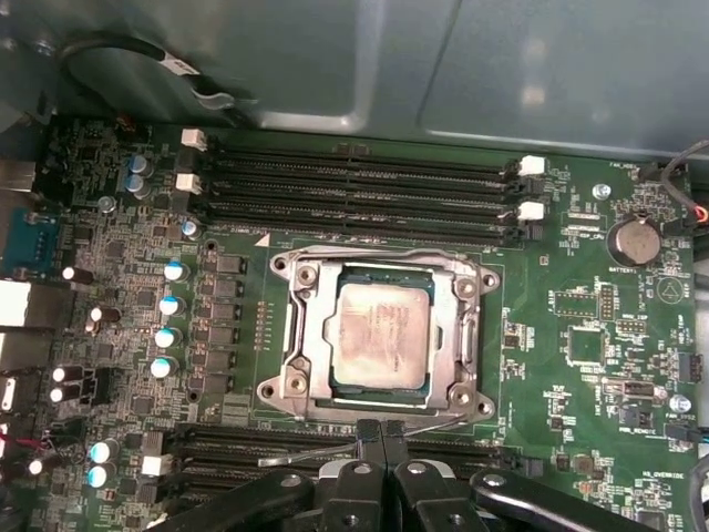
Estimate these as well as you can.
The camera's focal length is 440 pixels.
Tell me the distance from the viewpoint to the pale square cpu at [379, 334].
I'd say 18.6 centimetres.
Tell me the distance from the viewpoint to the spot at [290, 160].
I'd say 20.0 centimetres.
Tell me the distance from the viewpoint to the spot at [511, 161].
I'd say 19.4 centimetres.
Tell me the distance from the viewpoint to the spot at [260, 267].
I'd say 19.7 centimetres.
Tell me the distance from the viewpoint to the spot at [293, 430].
I'd say 18.7 centimetres.
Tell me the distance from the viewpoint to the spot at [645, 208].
I'd say 20.5 centimetres.
